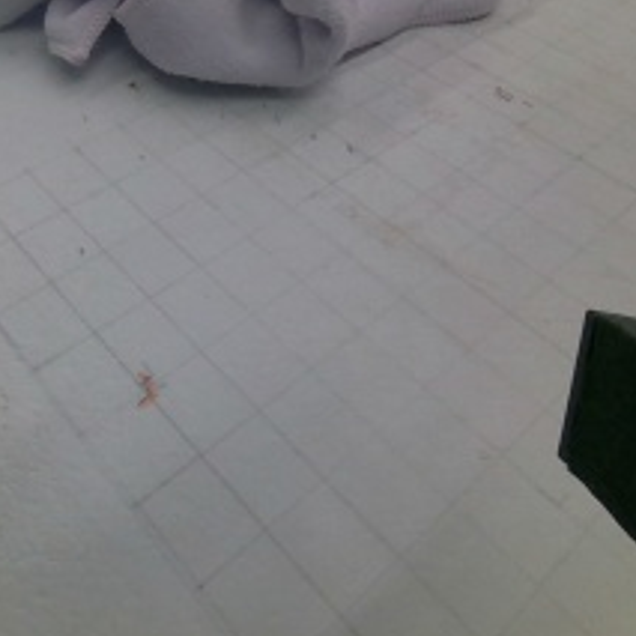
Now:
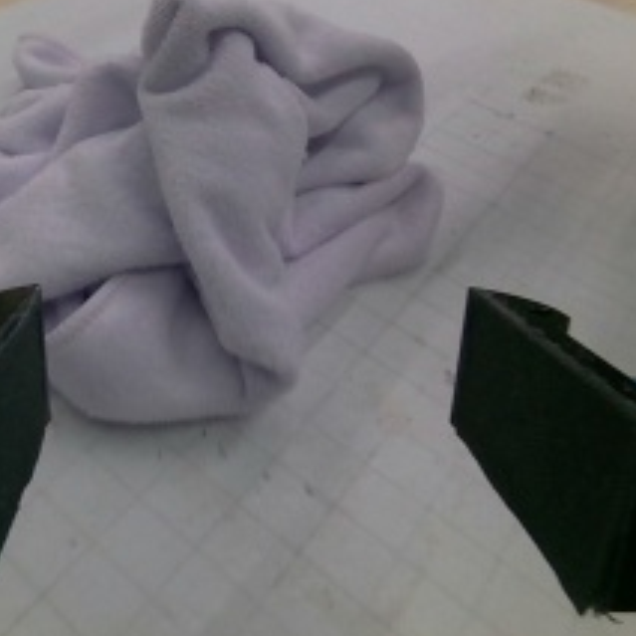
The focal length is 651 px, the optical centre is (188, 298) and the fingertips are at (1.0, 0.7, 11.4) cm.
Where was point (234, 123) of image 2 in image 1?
out of view
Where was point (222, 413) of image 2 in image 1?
[281, 85]
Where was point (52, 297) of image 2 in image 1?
out of view
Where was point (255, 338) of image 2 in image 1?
out of view
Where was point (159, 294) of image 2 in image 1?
out of view
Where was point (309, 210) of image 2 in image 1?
out of view
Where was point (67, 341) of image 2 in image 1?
out of view
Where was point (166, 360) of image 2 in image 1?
[236, 25]
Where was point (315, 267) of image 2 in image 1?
out of view
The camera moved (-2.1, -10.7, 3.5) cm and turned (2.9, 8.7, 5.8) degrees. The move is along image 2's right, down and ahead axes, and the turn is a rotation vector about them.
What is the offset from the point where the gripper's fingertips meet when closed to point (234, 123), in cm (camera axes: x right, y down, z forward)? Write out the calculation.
Match in image 1: out of view, so can't triangulate
Estimated depth ≈ 19.7 cm
Right of the camera = (x − centre x) × depth ÷ focal length = (234 − 188) × 19.7 ÷ 651 = 1.4 cm
Down from the camera = (y − centre y) × depth ÷ focal length = (123 − 298) × 19.7 ÷ 651 = -5.3 cm
From the fingertips = (right, down, depth) − fingertips = (1.4, -5.3, 19.7) − (1.0, 0.7, 11.4) = (0.4, -6.0, 8.3) cm
Between the fingers? no
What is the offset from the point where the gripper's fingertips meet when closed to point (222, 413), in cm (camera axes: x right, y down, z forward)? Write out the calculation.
Match in image 1: (281, 85)
Lens distortion: small
Without the rotation = (281, 85) rotated by (-2.9, -8.7, -5.8) degrees = (161, 119)
Shift in y = 119 − 413 = -294 px
Pixels from centre = 119 − 298 = -179 px
Depth = (focal length × move down − pixels from centre × move ahead) ÷ shift = (651 × (-10.7) − (-179) × 3.5) ÷ (-294) = (-6965.7 − (-626.5)) ÷ (-294) = -6339.2 ÷ (-294) = 21.6 cm
Right of the camera = (x − centre x) × depth ÷ focal length = (222 − 188) × 21.6 ÷ 651 = 1.1 cm
Down from the camera = (y − centre y) × depth ÷ focal length = (413 − 298) × 21.6 ÷ 651 = 3.8 cm
From the fingertips = (right, down, depth) − fingertips = (1.1, 3.8, 21.6) − (1.0, 0.7, 11.4) = (0.1, 3.1, 10.2) cm
Between the fingers? no
